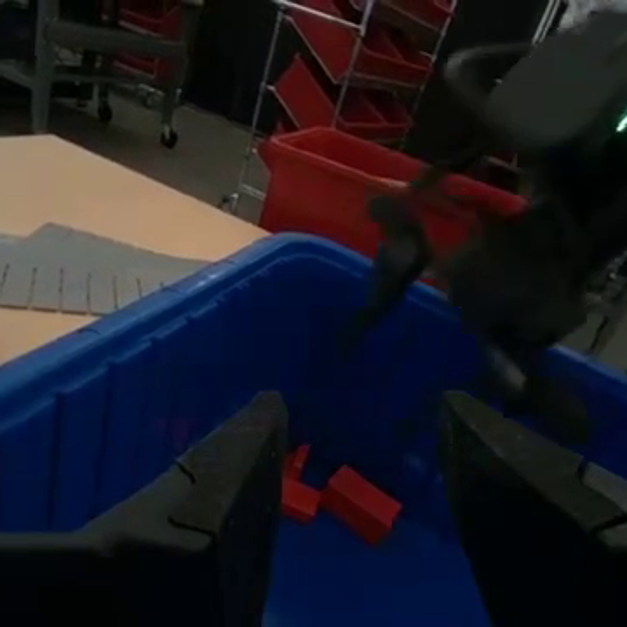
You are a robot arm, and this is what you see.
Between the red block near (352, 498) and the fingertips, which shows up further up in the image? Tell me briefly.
The fingertips are further up in the image.
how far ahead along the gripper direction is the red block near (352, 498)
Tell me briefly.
About 28.5 cm, forward only.
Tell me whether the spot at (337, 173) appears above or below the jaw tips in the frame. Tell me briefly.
The spot at (337, 173) appears above the jaw tips in the frame.
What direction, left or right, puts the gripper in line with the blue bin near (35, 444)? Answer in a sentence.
Pretty sure it's left.
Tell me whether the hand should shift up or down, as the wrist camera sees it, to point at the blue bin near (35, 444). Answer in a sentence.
Shift down.
